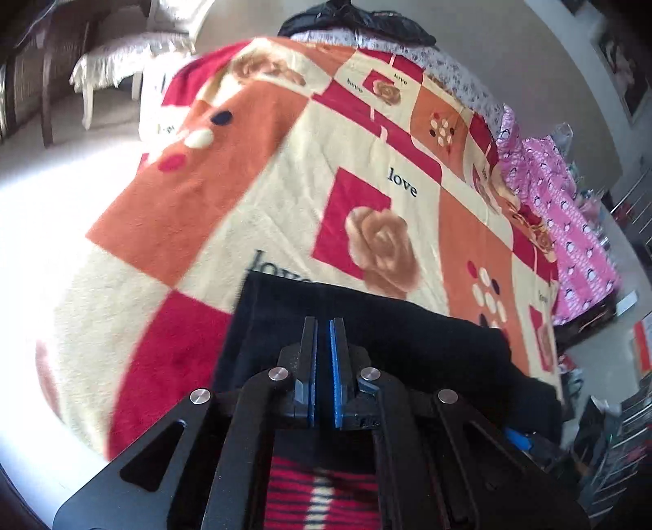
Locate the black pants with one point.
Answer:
[366,326]

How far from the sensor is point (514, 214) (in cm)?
80.5

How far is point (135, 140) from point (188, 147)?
3.384ft

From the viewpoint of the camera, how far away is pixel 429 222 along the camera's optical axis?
13.76 inches

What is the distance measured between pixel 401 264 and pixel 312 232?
0.110 m

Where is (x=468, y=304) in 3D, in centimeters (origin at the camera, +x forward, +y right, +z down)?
(30.6, 20.4, 5.3)

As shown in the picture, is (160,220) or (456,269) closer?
(160,220)

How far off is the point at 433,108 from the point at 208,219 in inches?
34.08

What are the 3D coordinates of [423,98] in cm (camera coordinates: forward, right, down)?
(68.4, 35.3, -58.9)

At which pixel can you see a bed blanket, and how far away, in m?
(253, 195), 0.231 m

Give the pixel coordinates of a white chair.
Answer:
(122, 53)

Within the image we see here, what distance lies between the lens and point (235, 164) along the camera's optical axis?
0.791 feet

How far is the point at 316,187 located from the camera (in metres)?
0.279

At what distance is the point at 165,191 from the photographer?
18.7 cm

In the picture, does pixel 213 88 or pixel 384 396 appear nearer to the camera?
pixel 384 396

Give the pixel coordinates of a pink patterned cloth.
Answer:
(571, 212)

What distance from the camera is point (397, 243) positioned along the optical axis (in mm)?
294

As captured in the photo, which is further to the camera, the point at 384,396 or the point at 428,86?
the point at 428,86

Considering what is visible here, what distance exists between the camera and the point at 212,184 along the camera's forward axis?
21.6 cm

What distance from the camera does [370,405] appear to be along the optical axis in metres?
0.069

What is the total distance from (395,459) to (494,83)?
1.401 meters
